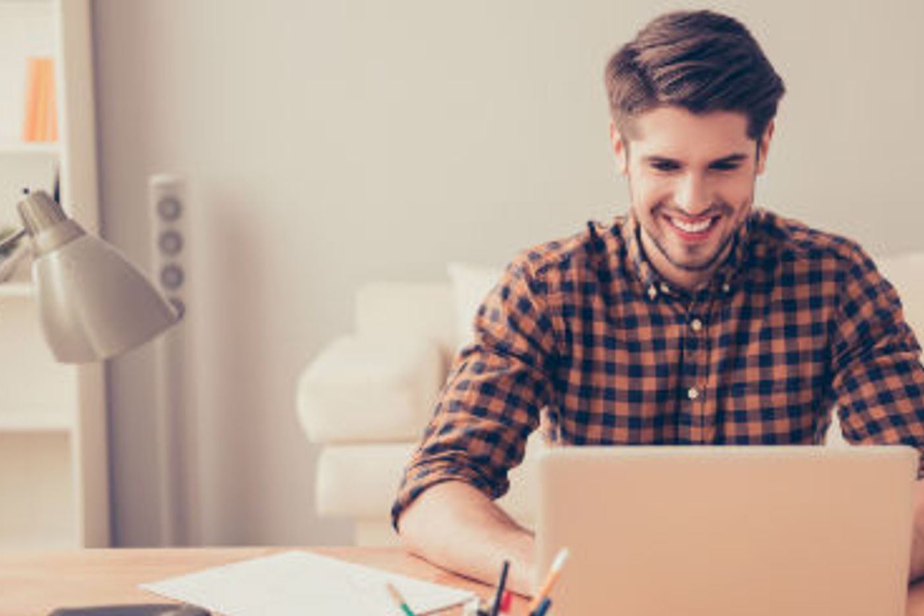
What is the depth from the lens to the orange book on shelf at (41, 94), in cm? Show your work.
Edge pixels: (39, 57), (39, 142)
Actual size parallel to the image plane ≈ 21.6 cm
Apparent size = 142 − 57 = 85 px
Focal length ≈ 1280 px
Depth = focal length × actual size ÷ apparent size = 1280 × 21.6 ÷ 85 = 325.3 cm
